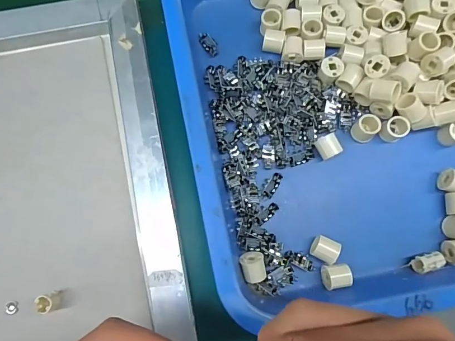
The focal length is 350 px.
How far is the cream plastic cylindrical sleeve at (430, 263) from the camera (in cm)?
29.2
